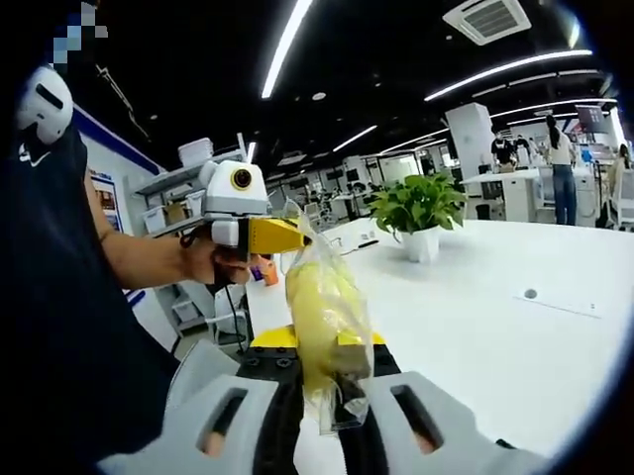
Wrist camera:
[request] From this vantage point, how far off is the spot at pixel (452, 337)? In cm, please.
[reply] 32.2 cm
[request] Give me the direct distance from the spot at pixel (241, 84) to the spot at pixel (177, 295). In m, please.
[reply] 2.989 m
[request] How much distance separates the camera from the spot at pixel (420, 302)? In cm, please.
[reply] 48.4 cm
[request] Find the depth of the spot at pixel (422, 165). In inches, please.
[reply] 202.7 in
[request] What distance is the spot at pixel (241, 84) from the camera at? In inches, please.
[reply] 85.9 in
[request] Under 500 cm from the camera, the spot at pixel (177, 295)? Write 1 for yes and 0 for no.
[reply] 1
